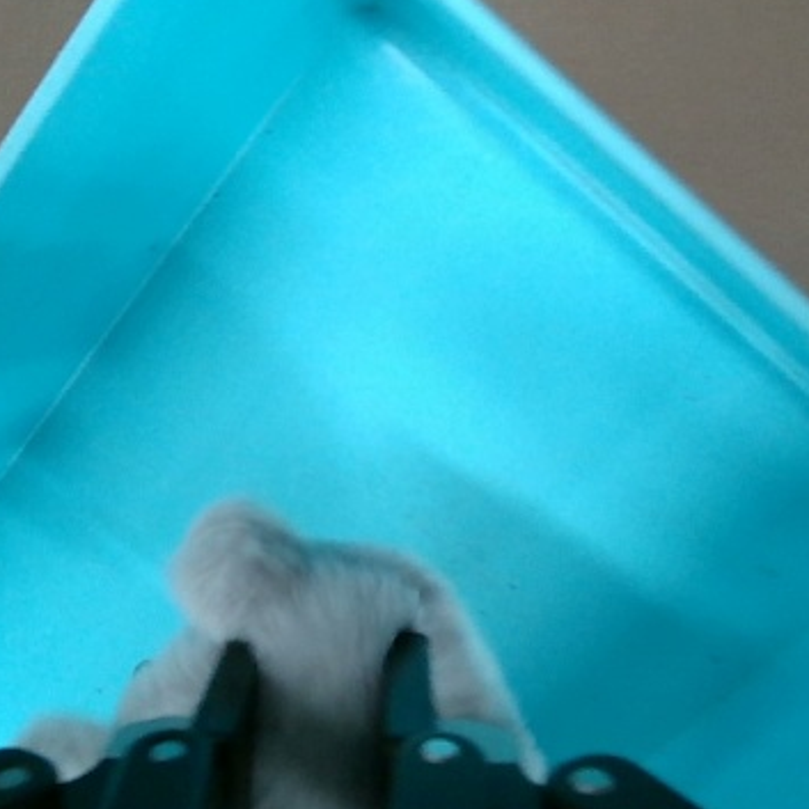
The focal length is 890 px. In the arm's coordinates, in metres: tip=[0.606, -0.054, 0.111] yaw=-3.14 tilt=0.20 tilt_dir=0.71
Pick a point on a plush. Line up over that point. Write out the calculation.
Plush: pixel (305, 624)
Spot straight below the gripper: (325, 716)
Offset right in the picture ~ -0.002 m
Offset up in the picture ~ 0.020 m
Picture right, in the arm's axes = (cos(yaw), sin(yaw)) = (cos(-3.14), sin(-3.14)) = (-1.000, -0.002)
Picture up, in the arm's axes = (-sin(yaw), cos(yaw)) = (0.002, -1.000)
Move = offset right * picture right + offset up * picture up = -0.002 * (-1.000, -0.002) + 0.020 * (0.002, -1.000) = (0.002, -0.020) m
New position = tip + move = (0.606, -0.054) + (0.002, -0.020) = (0.608, -0.074) m
Length of the move = sqrt(0.002**2 + (-0.020)**2) = 0.02010 m
Lined up already (within 0.02 m)? 0.02010 >= 0.02, so no
